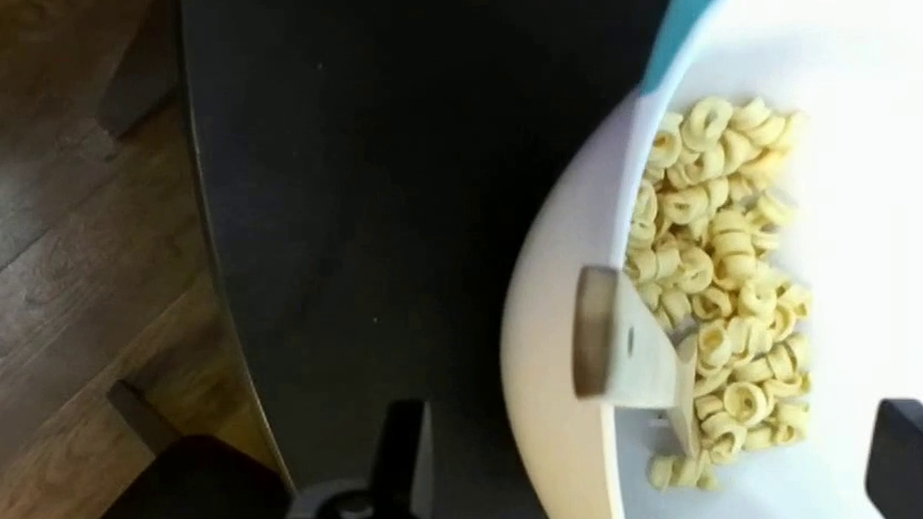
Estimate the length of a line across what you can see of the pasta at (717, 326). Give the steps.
Actual size ≈ 17.1 cm
Edge pixels: (715, 97), (719, 464)
Apparent size = sqrt((719 - 715)^2 + (464 - 97)^2) = 367 px
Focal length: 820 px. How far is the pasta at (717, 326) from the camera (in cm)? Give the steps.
Depth = focal length * actual size / apparent size = 820 * 17.1 / 367 = 38.2 cm
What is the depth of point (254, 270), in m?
0.31
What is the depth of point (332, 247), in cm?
32.5
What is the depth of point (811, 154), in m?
0.37
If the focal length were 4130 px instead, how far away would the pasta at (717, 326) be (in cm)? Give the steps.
Depth = focal length * actual size / apparent size = 4130 * 17.1 / 367 = 192.4 cm
